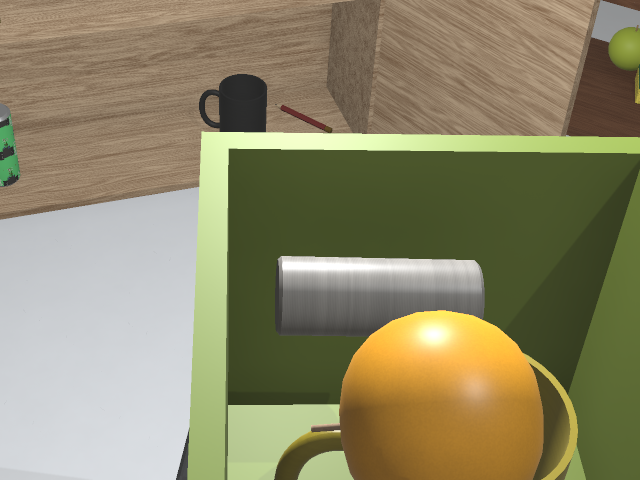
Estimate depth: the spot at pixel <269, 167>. 0.471 metres.
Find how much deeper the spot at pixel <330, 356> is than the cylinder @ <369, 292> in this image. 0.104 metres.
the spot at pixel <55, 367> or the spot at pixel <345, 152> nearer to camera The spot at pixel <345, 152>.
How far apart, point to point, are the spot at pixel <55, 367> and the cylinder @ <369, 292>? 1.169 metres.
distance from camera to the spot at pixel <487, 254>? 0.512 metres.
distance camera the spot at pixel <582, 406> 0.560 metres.
